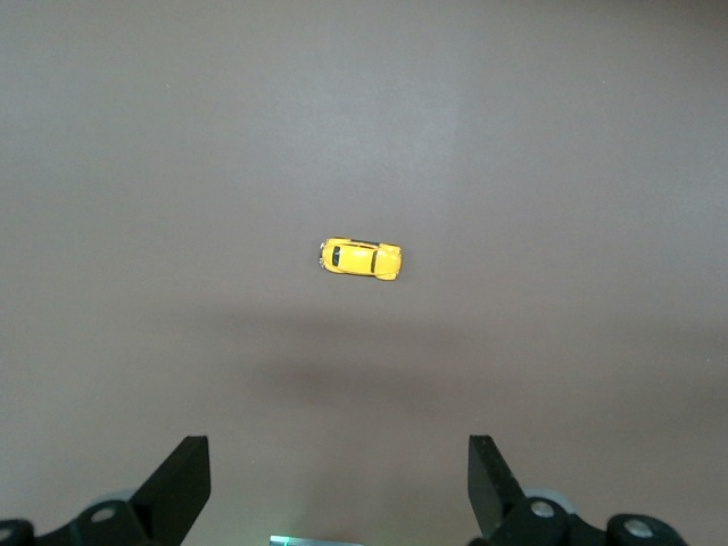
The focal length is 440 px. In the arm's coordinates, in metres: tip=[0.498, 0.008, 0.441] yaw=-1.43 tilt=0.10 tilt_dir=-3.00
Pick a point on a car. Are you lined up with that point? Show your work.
Car: at (361, 257)
Going straight down, the gripper lands at: (359, 267)
Gap right in the image ≈ 0.003 m
Gap up in the image ≈ 0.012 m
Image right, in the arm's axes = (cos(yaw), sin(yaw)) = (cos(-1.43), sin(-1.43)) = (0.140, -0.990)
Image up, in the arm's axes = (-sin(yaw), cos(yaw)) = (0.990, 0.140)
Move = gap right · image right + gap up · image up = 0.003 · (0.140, -0.990) + 0.012 · (0.990, 0.140) = (0.012, -0.001) m
New position = tip + move = (0.498, 0.008) + (0.012, -0.001) = (0.510, 0.007) m
Length of the move = √(0.012² + (-0.001)²) = 0.012 m
Lined up (within 0.02 m)? 0.012 < 0.02, so yes
